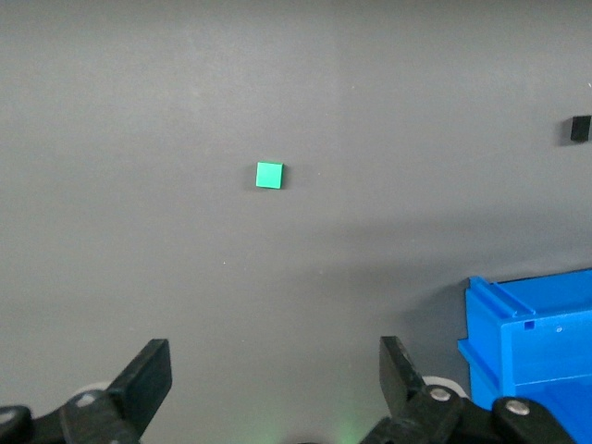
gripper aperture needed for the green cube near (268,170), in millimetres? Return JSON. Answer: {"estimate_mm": 37}
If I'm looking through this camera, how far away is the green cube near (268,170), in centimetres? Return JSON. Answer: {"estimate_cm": 53.0}
